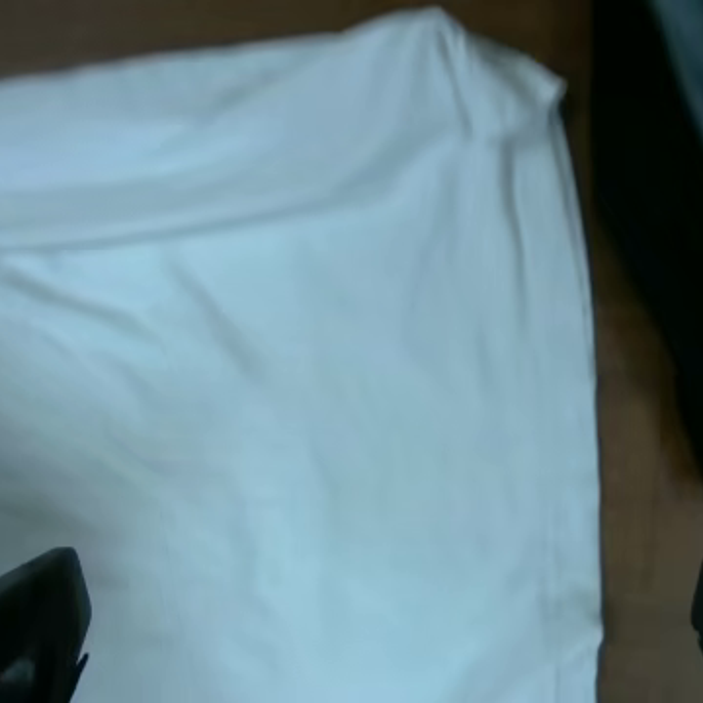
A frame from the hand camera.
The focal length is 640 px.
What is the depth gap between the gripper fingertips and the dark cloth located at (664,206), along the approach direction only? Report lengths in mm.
216

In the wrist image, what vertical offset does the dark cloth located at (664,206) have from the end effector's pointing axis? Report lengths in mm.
up by 12

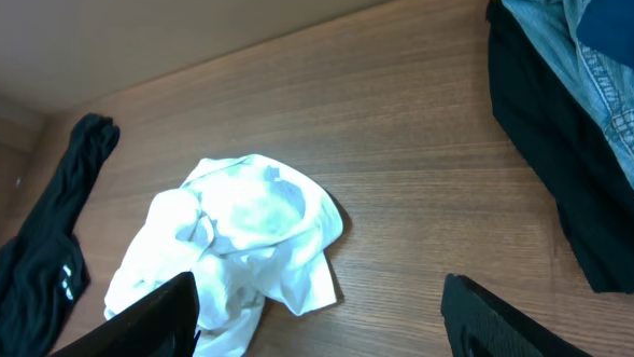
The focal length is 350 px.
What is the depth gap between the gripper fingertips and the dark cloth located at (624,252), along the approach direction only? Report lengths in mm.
103

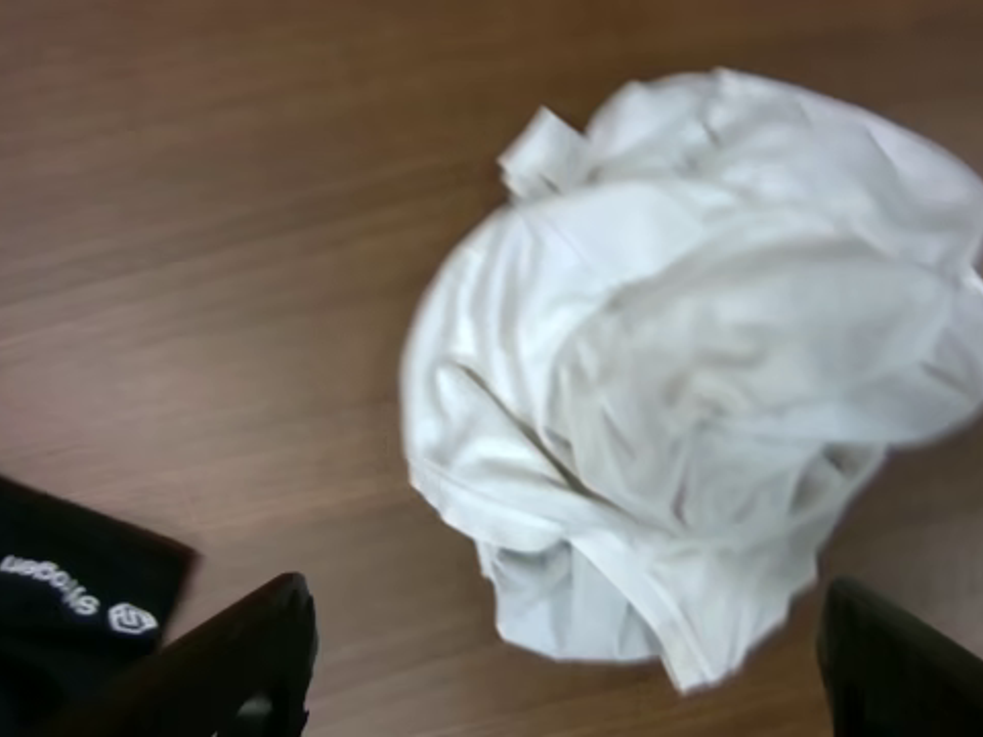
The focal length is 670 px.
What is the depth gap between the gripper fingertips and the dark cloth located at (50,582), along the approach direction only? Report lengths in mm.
161

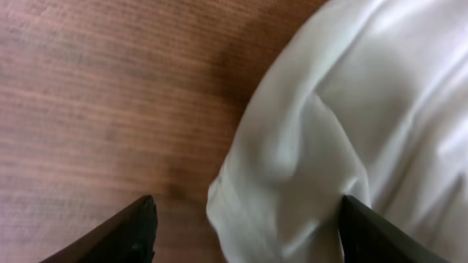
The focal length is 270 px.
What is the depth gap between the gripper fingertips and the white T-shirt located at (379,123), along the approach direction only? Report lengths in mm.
25

